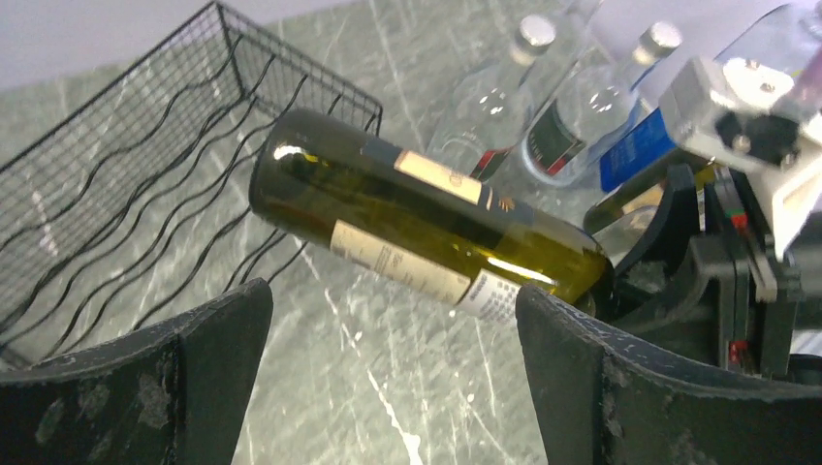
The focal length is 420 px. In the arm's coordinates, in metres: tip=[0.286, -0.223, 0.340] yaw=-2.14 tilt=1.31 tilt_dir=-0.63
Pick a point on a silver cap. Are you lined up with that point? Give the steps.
Silver cap: at (660, 39)
Where the gripper would land if it went straight down: (337, 372)
Offset right in the picture ≈ 0.260 m
Offset up in the picture ≈ 0.282 m
Picture right, in the arm's axes = (cos(yaw), sin(yaw)) = (cos(-2.14), sin(-2.14)) = (-0.539, -0.842)
Picture up, in the arm's axes = (-sin(yaw), cos(yaw)) = (0.842, -0.539)
Move = offset right × picture right + offset up × picture up = 0.260 × (-0.539, -0.842) + 0.282 × (0.842, -0.539) = (0.097, -0.371) m
New position = tip + move = (0.286, -0.223) + (0.097, -0.371) = (0.383, -0.594) m
Distance to move = √(0.097² + (-0.371)²) = 0.383 m
Lined up (within 0.02 m)? 0.383 ≥ 0.02, so no
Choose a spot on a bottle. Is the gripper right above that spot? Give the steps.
Bottle: at (409, 218)
Where the gripper would land if it went straight down: (337, 372)
Offset right in the picture ≈ 0.017 m
Offset up in the picture ≈ 0.052 m
Picture right, in the arm's axes = (cos(yaw), sin(yaw)) = (cos(-2.14), sin(-2.14)) = (-0.539, -0.842)
Picture up, in the arm's axes = (-sin(yaw), cos(yaw)) = (0.842, -0.539)
Move = offset right × picture right + offset up × picture up = 0.017 × (-0.539, -0.842) + 0.052 × (0.842, -0.539) = (0.035, -0.042) m
New position = tip + move = (0.286, -0.223) + (0.035, -0.042) = (0.321, -0.265) m
Distance to move = √(0.035² + (-0.042)²) = 0.055 m
Lined up (within 0.02 m)? 0.055 ≥ 0.02, so no
